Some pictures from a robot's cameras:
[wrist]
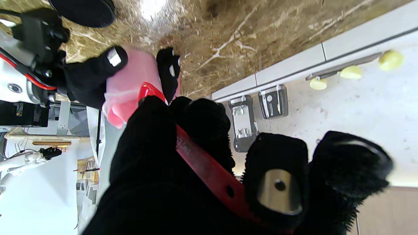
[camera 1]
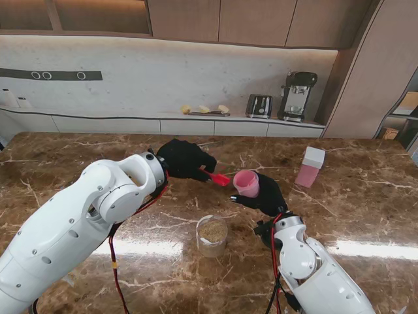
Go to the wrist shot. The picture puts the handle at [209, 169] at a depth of 75mm.
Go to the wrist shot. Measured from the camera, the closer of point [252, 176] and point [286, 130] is point [252, 176].
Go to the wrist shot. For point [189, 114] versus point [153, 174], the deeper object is point [189, 114].
